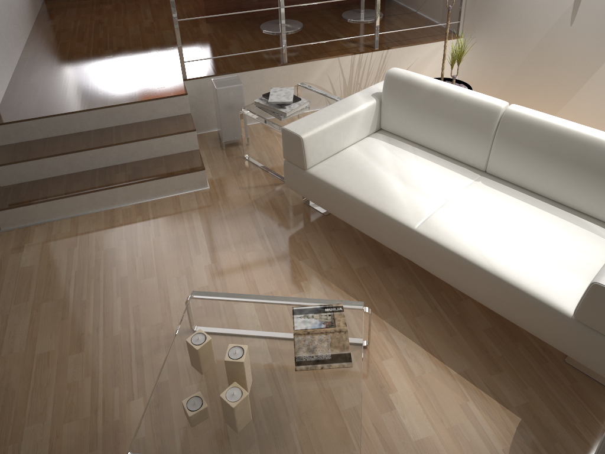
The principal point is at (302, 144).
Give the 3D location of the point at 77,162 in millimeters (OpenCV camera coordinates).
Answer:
(-1400, 112, 3213)

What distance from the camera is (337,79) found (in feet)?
13.5

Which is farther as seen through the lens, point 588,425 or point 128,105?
point 128,105

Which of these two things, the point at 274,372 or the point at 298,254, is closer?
the point at 274,372

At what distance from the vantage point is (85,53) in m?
4.25

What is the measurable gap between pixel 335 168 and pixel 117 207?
1.40m

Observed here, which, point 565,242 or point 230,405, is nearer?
point 230,405

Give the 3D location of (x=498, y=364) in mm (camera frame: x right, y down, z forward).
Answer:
(810, 907, 2133)

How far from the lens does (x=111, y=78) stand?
376cm

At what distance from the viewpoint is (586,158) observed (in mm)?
2269

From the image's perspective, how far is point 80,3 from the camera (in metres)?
5.66

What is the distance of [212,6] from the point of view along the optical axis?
4.79 metres

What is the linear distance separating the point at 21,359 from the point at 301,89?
7.36 feet

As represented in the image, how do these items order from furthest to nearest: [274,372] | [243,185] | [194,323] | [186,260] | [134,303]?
[243,185]
[186,260]
[134,303]
[194,323]
[274,372]

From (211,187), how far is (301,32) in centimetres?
183

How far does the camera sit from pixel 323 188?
8.80ft

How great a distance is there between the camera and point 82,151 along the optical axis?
3.20 metres

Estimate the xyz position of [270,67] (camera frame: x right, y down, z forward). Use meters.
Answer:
(-0.24, -0.58, 3.87)

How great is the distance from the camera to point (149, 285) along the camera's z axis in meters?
2.59

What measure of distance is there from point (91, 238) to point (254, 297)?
1.24 m

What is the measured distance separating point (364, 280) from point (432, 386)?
0.62 meters

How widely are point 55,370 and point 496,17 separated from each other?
3.53 metres

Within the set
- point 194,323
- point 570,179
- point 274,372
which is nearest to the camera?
point 274,372
